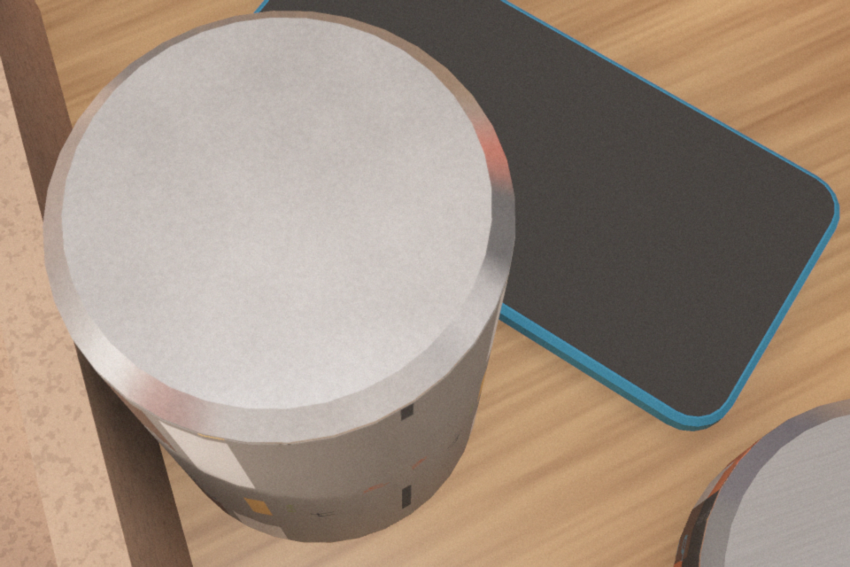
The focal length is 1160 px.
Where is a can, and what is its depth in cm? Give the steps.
Position in the image: (289, 264)
Opposite edges: (132, 411), (478, 105)
Size in the image = sqrt((478 - 132)^2 + (411 - 105)^2) = 462 px
Actual size: about 7.3 cm
Distance from the camera = focal length * actual size / size in the image = 1160 * 7.3 / 462 = 18.3 cm
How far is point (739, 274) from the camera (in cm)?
28.5
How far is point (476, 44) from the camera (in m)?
0.31
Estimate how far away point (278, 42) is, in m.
0.19
